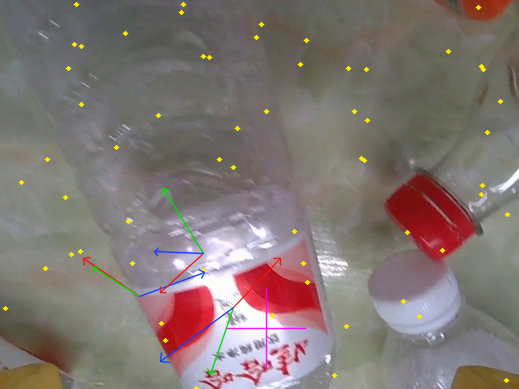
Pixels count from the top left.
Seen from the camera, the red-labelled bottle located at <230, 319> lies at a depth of 4.6 inches.
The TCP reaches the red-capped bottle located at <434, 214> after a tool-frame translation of 2.4 inches to the right, 0.6 inches up and 2.0 inches forward.
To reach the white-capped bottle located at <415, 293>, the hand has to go right.
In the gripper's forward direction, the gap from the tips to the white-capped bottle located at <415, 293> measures 1.8 inches.
